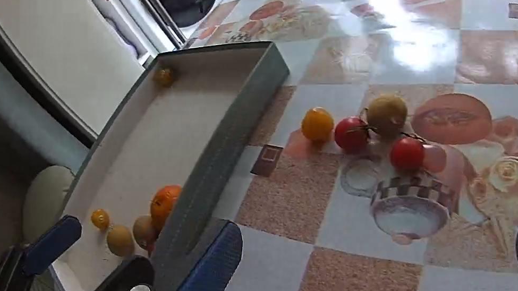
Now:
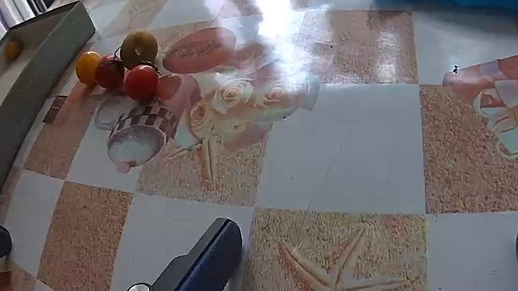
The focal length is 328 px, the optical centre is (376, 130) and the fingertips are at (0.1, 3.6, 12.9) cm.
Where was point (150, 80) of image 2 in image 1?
[418, 152]
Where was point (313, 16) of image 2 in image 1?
out of view
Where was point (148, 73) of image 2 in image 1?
[415, 145]
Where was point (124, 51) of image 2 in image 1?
[373, 116]
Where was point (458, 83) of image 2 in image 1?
out of view
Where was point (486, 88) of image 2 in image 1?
out of view
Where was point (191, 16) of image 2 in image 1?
[424, 75]
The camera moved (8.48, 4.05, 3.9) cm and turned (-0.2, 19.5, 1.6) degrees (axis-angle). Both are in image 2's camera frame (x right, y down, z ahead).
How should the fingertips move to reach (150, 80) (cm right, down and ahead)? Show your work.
In image 1: (418, 152)
Lens distortion: too large to triangulate
Depth ≈ 14.5 cm
Right of the camera ≈ -12.3 cm
Down from the camera ≈ -2.7 cm
From the fingertips = (right, down, depth) − fingertips = (-12.3, -2.7, 14.5) − (0.1, 3.6, 12.9) = (-12.4, -6.3, 1.6) cm
If I closed now, would that point be between the fingertips? no
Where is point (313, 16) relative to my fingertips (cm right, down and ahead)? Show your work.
In image 1: out of view, so can't triangulate
Depth ≈ 18.9 cm
Right of the camera ≈ -3.9 cm
Down from the camera ≈ -7.0 cm
From the fingertips = (right, down, depth) − fingertips = (-3.9, -7.0, 18.9) − (0.1, 3.6, 12.9) = (-4.0, -10.6, 6.0) cm
If I closed now, would that point be between the fingertips? no
